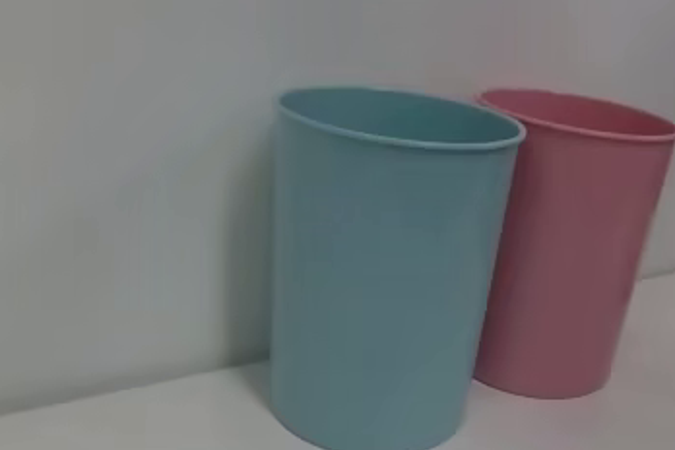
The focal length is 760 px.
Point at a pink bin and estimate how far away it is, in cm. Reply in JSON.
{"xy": [573, 243], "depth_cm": 56.6}
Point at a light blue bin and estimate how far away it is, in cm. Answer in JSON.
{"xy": [388, 272], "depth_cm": 46.1}
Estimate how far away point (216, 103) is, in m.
0.516
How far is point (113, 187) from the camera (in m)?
0.500
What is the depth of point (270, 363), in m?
0.617
